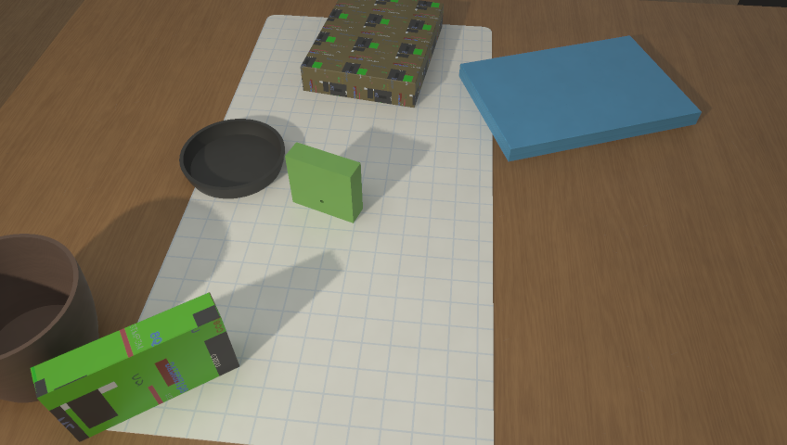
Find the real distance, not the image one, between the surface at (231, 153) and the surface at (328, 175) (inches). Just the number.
6.6
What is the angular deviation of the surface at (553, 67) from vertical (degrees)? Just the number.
90
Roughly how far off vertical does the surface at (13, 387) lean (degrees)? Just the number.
9
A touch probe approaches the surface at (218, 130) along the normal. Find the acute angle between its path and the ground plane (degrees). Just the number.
14
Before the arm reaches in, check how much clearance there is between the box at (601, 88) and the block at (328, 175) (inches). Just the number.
7.2
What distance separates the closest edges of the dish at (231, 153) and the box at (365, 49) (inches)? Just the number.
3.7
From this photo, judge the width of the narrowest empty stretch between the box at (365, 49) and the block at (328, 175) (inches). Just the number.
6.6
